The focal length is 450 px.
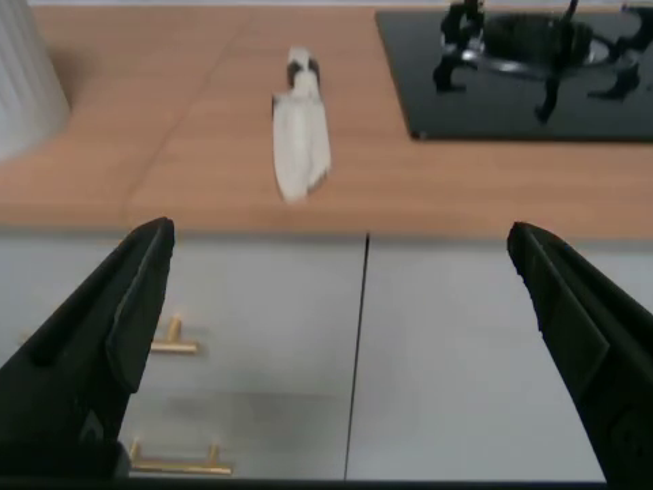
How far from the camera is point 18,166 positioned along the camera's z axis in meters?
0.32

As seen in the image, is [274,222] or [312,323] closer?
[274,222]

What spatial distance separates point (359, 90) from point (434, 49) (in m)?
0.15

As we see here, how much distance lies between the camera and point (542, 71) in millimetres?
488

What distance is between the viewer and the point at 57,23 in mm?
620

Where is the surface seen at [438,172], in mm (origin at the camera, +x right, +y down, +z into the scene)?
(83, -54, 332)

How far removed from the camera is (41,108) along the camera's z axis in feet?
1.12

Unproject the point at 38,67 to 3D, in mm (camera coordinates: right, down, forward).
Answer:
(-224, -138, 335)

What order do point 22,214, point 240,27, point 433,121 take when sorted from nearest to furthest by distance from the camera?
point 22,214, point 433,121, point 240,27

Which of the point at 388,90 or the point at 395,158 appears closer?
the point at 395,158

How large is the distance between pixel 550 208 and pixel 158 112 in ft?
1.09

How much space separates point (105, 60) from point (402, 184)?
0.39m

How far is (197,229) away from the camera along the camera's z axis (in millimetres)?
300

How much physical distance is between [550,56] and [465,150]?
0.25 m

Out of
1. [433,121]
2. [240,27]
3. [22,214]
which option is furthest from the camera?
[240,27]

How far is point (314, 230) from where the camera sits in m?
0.30

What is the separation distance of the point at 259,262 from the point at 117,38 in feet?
1.38

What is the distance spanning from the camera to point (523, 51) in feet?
1.70

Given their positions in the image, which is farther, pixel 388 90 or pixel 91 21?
pixel 91 21

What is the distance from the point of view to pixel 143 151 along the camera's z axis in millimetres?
340

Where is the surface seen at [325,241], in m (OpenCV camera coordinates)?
(-0.001, -0.003, 0.322)

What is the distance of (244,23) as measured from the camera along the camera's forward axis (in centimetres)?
62.9

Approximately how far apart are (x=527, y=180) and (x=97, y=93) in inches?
15.55
